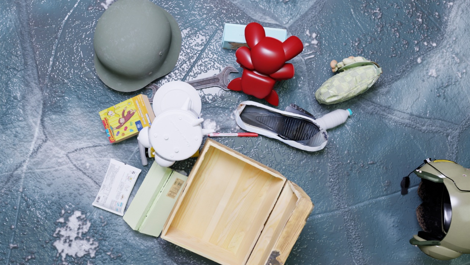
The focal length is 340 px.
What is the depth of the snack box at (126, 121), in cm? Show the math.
Edges: (105, 129), (152, 108)
Real size parallel to the image plane ≈ 13.7 cm
Apparent size = √((152 - 105)² + (129 - 108)²) = 51 px
Depth = focal length · real size / apparent size = 340 · 13.7 / 51 = 91.3 cm
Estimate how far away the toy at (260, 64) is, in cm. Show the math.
Edges: (295, 36), (271, 104)
Real size parallel to the image plane ≈ 19.1 cm
Apparent size = √((295 - 271)² + (104 - 36)²) = 72 px
Depth = focal length · real size / apparent size = 340 · 19.1 / 72 = 90.2 cm
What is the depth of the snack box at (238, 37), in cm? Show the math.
Edges: (223, 32), (286, 38)
Real size parallel to the image plane ≈ 17.9 cm
Apparent size = √((286 - 223)² + (38 - 32)²) = 63 px
Depth = focal length · real size / apparent size = 340 · 17.9 / 63 = 96.6 cm
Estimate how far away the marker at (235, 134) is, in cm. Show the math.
Edges: (207, 134), (258, 134)
Real size parallel to the image plane ≈ 14.5 cm
Apparent size = 258 - 207 = 51 px
Depth = focal length · real size / apparent size = 340 · 14.5 / 51 = 96.7 cm
